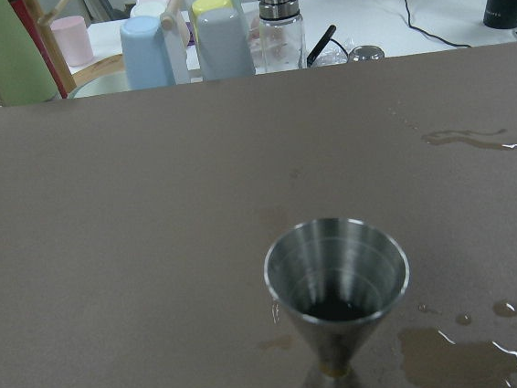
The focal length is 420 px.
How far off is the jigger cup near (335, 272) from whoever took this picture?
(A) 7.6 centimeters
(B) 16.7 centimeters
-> B
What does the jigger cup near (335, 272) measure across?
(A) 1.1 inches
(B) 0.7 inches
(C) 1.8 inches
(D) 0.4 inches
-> C
